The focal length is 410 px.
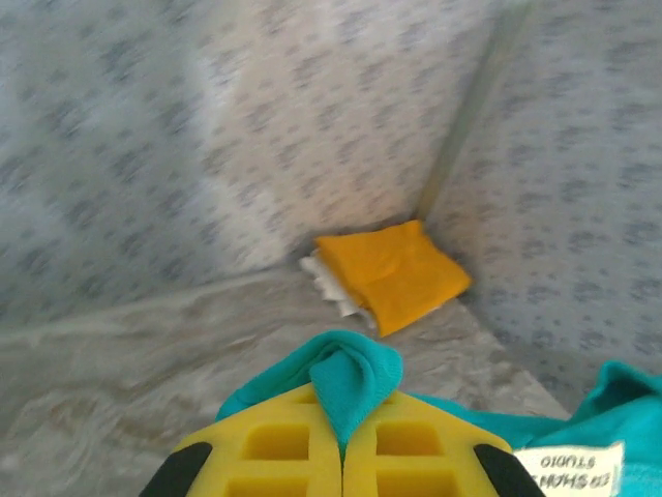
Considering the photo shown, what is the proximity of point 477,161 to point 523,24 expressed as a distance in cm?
24.3

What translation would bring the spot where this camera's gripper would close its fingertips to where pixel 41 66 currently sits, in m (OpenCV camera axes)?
(-0.290, -0.214, 0.301)

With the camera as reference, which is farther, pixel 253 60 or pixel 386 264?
pixel 386 264

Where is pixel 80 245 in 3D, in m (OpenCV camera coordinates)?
(-0.341, -0.004, 0.537)

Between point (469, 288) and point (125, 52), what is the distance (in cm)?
74.2

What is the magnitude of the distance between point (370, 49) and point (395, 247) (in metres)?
0.380

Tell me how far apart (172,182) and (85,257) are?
0.157 m

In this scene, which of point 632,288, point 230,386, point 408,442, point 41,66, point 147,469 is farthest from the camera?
point 632,288

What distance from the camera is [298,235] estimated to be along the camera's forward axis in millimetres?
769

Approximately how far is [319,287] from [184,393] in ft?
0.986

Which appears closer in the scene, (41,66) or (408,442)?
(408,442)

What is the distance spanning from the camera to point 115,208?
53.0cm

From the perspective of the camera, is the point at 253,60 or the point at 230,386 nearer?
the point at 253,60

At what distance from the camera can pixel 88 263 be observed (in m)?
0.560

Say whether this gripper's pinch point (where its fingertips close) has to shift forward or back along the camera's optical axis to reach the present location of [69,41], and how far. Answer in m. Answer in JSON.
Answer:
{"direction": "forward", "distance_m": 0.300}

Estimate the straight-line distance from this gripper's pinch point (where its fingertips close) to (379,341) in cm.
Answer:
62.3

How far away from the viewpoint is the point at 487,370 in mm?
710

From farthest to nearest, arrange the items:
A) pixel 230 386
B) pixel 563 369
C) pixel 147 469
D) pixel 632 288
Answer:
pixel 563 369, pixel 632 288, pixel 230 386, pixel 147 469

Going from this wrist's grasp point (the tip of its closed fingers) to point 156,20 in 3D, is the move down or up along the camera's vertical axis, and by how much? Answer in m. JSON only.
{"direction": "up", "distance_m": 0.275}

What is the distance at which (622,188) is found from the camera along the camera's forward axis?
61.0 centimetres

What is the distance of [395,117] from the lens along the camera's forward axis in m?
0.709

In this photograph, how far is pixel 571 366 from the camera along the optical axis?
0.727m

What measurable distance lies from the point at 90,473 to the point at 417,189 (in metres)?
0.739

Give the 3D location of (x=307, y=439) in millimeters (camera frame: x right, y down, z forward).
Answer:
(-5, 33, 70)

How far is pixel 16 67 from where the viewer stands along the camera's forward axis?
0.384m

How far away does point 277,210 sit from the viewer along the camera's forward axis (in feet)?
2.290

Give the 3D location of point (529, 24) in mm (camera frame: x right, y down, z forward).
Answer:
(323, -376, 672)
